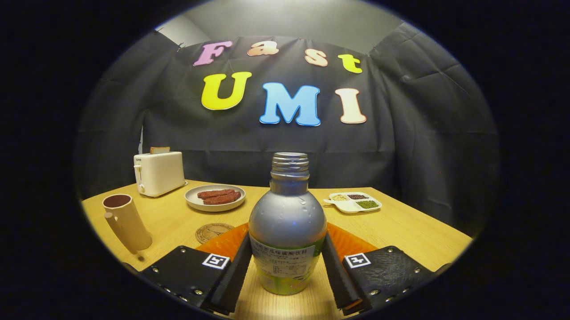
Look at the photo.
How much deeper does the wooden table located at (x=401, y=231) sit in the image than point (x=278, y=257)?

144 mm

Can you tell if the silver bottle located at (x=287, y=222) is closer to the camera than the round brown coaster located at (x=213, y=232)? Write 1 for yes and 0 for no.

1

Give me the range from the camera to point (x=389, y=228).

256 mm

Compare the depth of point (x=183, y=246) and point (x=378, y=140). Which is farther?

Point (x=378, y=140)

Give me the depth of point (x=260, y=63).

682 mm

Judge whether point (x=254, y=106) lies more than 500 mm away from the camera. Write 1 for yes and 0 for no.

1

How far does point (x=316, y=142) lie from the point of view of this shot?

741 mm

